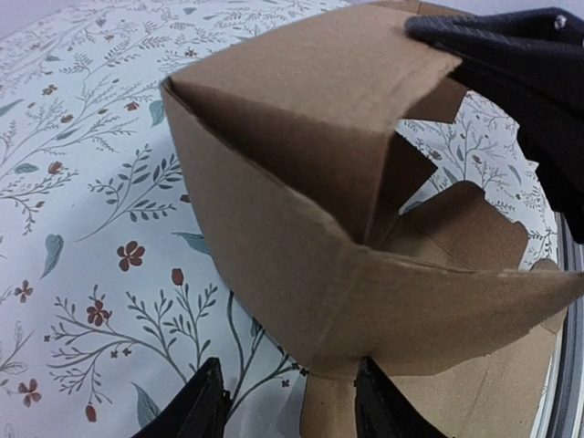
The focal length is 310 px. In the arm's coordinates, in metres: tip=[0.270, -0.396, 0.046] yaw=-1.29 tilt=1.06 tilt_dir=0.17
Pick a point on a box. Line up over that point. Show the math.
Box: at (301, 173)
Where the gripper would land: (270, 384)
Error right in the picture ≈ -0.010 m, ignoring height (the point only appears right of the landing spot because of the viewpoint)
Error up in the picture ≈ 0.029 m
Picture right, in the arm's axes = (cos(yaw), sin(yaw)) = (cos(-1.29), sin(-1.29)) = (0.277, -0.961)
Picture up, in the arm's axes = (-sin(yaw), cos(yaw)) = (0.961, 0.277)
Move = error right · picture right + error up · picture up = -0.010 · (0.277, -0.961) + 0.029 · (0.961, 0.277) = (0.025, 0.018) m
Goal = tip + move = (0.270, -0.396) + (0.025, 0.018) = (0.295, -0.378) m
Length of the move = √(0.025² + 0.018²) = 0.031 m
Lined up to begin with (within 0.02 m)? 0.031 ≥ 0.02, so no
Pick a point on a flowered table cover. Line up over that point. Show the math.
Flowered table cover: at (116, 303)
Where the gripper would land: (270, 384)
Error right in the picture ≈ -0.080 m
Error up in the picture ≈ 0.030 m
Picture right, in the arm's axes = (cos(yaw), sin(yaw)) = (cos(-1.29), sin(-1.29)) = (0.277, -0.961)
Picture up, in the arm's axes = (-sin(yaw), cos(yaw)) = (0.961, 0.277)
Move = error right · picture right + error up · picture up = -0.080 · (0.277, -0.961) + 0.030 · (0.961, 0.277) = (0.007, 0.085) m
Goal = tip + move = (0.270, -0.396) + (0.007, 0.085) = (0.277, -0.311) m
Length of the move = √(0.007² + 0.085²) = 0.085 m
Lined up to begin with (within 0.02 m)? 0.085 ≥ 0.02, so no
